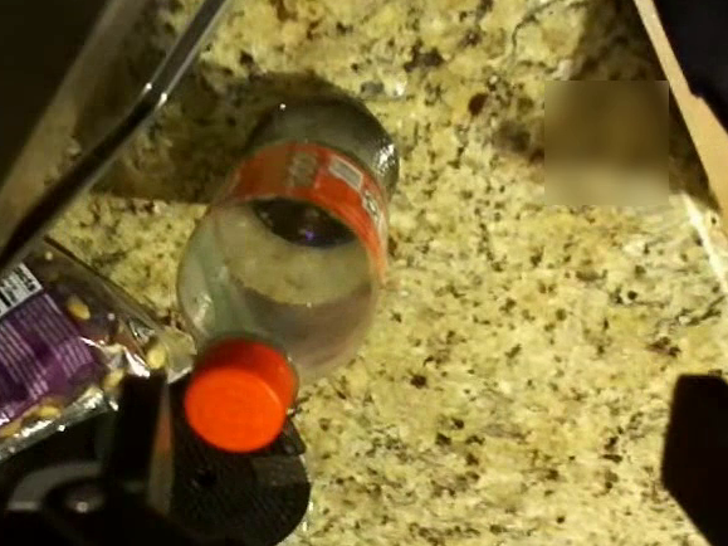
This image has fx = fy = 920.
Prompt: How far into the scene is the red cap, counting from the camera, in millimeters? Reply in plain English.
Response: Looks like 258 mm.

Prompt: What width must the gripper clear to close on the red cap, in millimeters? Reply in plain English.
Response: Looks like 28 mm.

